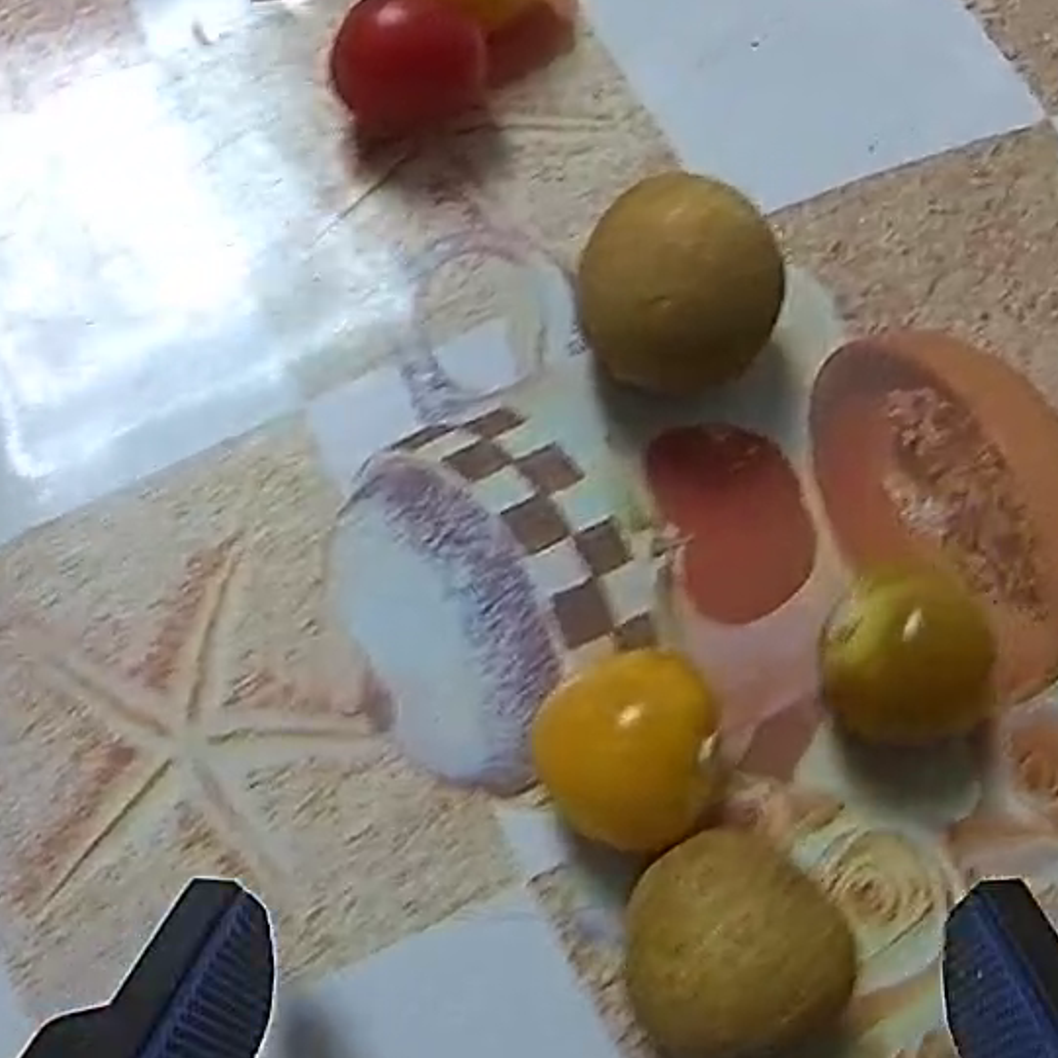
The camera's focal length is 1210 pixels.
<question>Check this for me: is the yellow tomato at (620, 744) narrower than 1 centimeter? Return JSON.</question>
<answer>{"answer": false}</answer>
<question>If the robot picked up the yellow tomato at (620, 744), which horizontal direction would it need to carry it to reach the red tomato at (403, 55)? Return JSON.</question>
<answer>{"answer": "left"}</answer>
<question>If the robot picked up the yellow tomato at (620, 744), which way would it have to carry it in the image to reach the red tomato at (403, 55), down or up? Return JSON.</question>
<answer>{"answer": "up"}</answer>
